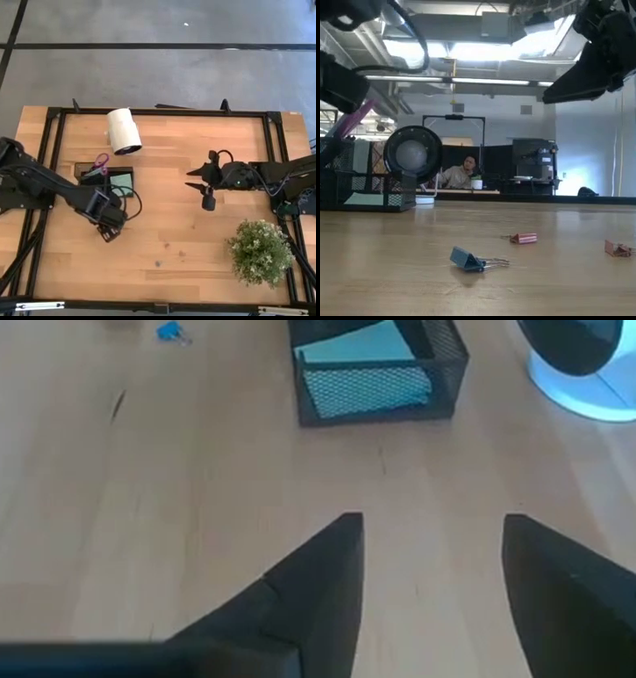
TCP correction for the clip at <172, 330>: Left 16.7 cm, then up 0.9 cm.
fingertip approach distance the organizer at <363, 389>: 22.3 cm.
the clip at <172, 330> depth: 38.4 cm.
